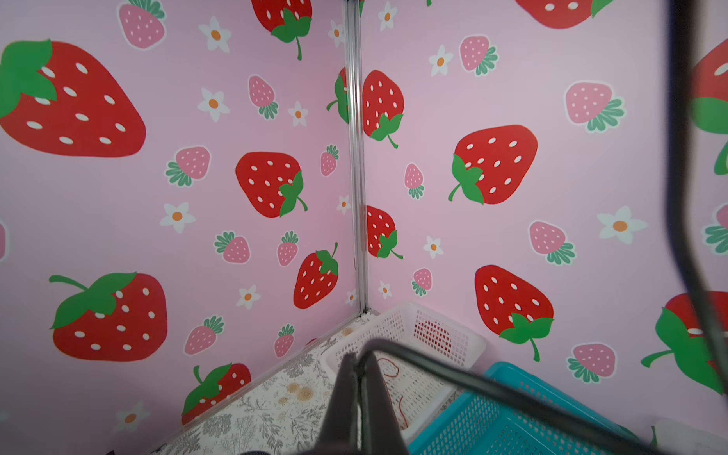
I want to know how far point 485,338 is from the camera. [cm]
approx. 70.8 cm

What distance is there between point 500,352 and point 622,324? [cm]
approx. 26.0 cm

I'd like the distance from the camera to point 338,173. [cm]
approx. 84.8 cm

From this vantage point, how far off is point 243,374? [cm]
approx. 73.1 cm

farther from camera: point 622,324 than point 500,352?
no

dist point 338,173 to point 243,374? [cm]
approx. 61.0 cm

Estimate the distance between the camera and point 561,357. [cm]
approx. 58.9 cm

Taking depth into account, what's the distance between point 501,263 and point 485,338? [cm]
approx. 20.4 cm

